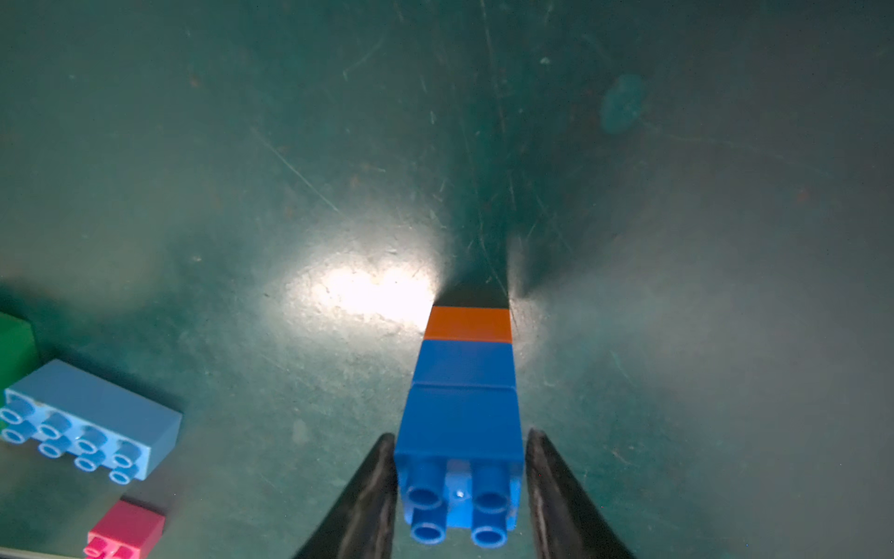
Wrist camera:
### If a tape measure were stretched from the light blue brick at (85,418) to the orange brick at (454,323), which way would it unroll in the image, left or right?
right

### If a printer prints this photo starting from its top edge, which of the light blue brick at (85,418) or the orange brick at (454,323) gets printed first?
the orange brick

